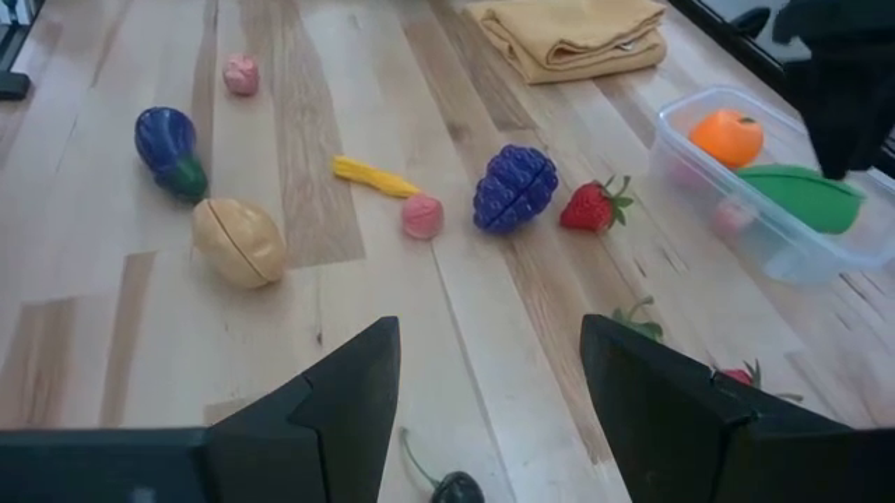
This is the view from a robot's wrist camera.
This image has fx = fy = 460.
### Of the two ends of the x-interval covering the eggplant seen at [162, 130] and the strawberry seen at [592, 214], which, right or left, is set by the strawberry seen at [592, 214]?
right

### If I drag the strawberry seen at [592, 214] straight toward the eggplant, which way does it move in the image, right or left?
left

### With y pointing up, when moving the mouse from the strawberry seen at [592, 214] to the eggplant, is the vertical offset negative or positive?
positive

